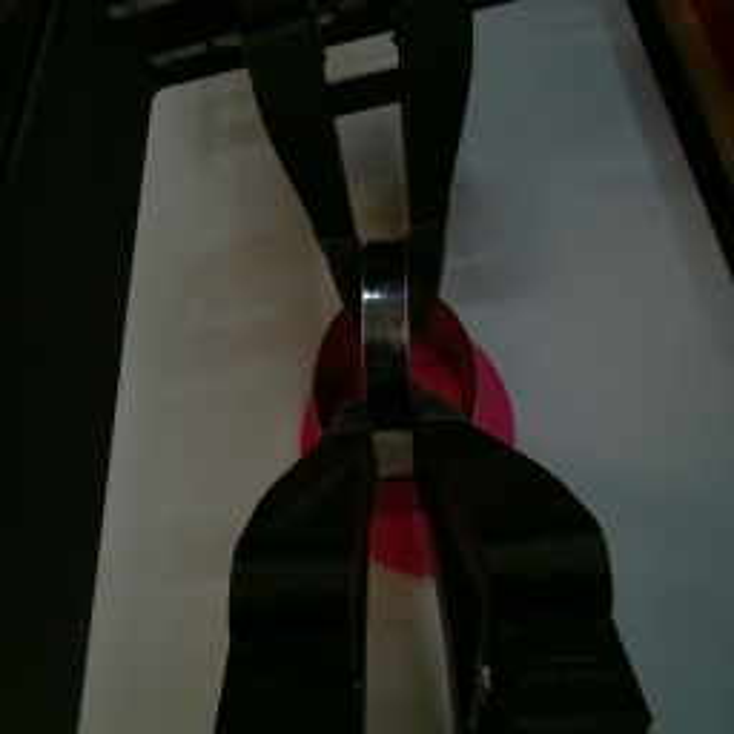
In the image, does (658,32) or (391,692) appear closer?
(391,692)

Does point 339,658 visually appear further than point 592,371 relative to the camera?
No

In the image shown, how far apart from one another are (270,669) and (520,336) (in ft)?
0.513

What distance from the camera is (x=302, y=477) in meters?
0.094

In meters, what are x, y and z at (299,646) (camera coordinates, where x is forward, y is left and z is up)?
(0.070, 0.011, -0.033)

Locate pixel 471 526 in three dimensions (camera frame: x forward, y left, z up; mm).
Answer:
(79, -19, -21)

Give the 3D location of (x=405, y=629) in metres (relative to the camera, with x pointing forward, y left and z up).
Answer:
(0.169, -0.015, -0.074)

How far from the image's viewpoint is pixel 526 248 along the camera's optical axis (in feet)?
0.676

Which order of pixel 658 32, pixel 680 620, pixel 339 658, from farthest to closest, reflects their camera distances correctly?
pixel 658 32 > pixel 680 620 > pixel 339 658

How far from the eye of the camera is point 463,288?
8.05 inches

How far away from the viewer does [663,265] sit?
196 millimetres

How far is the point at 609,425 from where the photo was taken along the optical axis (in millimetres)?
179

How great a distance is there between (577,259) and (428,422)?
0.124m

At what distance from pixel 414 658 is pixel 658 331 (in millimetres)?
142

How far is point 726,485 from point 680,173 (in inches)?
4.30

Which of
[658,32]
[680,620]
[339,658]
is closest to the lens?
[339,658]

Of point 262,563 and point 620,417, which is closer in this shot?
point 262,563

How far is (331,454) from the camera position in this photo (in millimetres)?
104

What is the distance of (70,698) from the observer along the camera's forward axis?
17.8 centimetres

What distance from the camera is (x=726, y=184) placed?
7.93 inches

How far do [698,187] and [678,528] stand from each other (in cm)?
11.9

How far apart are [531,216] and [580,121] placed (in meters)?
0.049

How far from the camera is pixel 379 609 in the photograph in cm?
17.2
